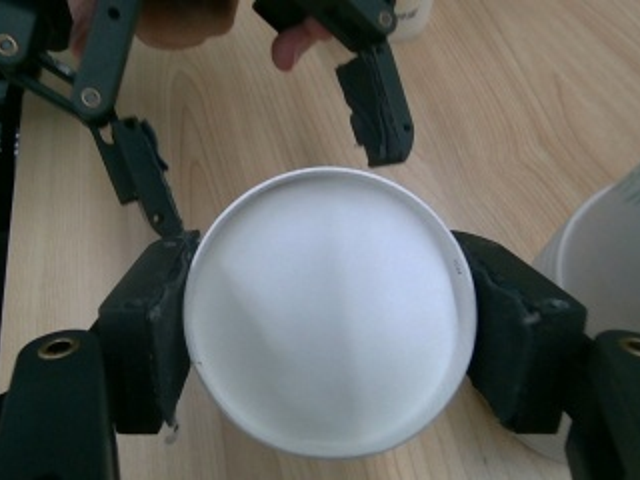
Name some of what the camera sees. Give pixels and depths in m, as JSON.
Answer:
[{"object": "white paper cup", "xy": [327, 321], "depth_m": 0.082}]

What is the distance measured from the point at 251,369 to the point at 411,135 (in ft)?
0.35

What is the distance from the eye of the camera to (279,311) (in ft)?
0.27

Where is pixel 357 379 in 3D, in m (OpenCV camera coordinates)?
(0.007, 0.026, 0.081)

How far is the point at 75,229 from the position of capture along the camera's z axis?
25.6 cm

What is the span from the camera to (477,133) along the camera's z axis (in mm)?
258

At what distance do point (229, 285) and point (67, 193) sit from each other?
0.796 feet

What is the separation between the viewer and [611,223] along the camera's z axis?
100mm

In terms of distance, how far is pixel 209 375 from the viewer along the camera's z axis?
0.261 feet

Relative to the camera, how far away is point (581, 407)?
7.1 cm

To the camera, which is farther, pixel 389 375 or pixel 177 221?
pixel 177 221

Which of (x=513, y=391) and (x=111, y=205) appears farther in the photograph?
(x=111, y=205)

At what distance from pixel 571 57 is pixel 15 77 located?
29.8 cm

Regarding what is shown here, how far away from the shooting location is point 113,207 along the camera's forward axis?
0.26 m

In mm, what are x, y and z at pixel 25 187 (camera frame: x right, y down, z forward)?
(-199, -36, 277)

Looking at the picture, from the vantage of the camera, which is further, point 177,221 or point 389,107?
point 389,107

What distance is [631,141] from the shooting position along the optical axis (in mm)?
246

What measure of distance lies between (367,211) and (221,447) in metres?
0.16
